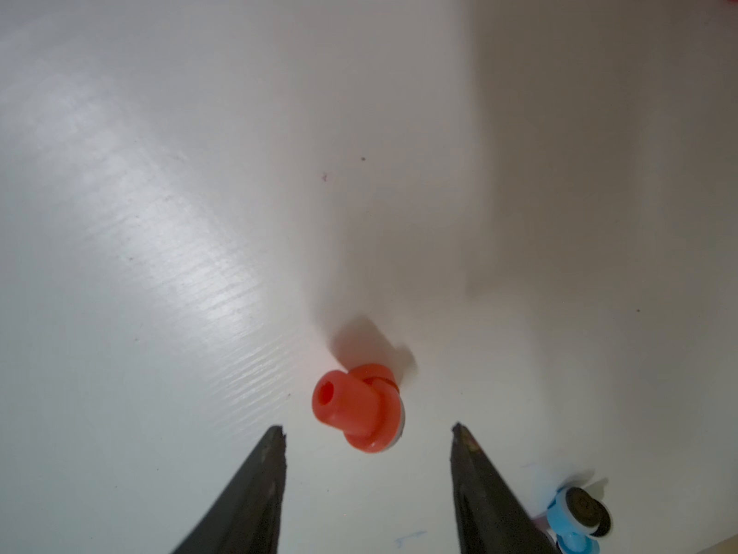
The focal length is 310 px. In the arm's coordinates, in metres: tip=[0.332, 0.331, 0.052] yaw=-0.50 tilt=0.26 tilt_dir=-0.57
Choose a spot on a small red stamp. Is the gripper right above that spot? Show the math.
Small red stamp: pixel (356, 407)
Going straight down, the gripper lands at: (356, 393)
Error right in the picture ≈ 0.000 m
Error up in the picture ≈ -0.004 m
Picture right, in the arm's axes = (cos(yaw), sin(yaw)) = (cos(-0.50), sin(-0.50)) = (0.878, -0.479)
Picture up, in the arm's axes = (-sin(yaw), cos(yaw)) = (0.479, 0.878)
Move = error right * picture right + error up * picture up = 0.000 * (0.878, -0.479) + (-0.004) * (0.479, 0.878) = (-0.002, -0.004) m
Target = tip + move = (0.332, 0.331) + (-0.002, -0.004) = (0.330, 0.327) m
Distance to move = sqrt((-0.002)^2 + (-0.004)^2) = 0.004 m
Lined up (within 0.02 m)? 0.004 < 0.02, so yes
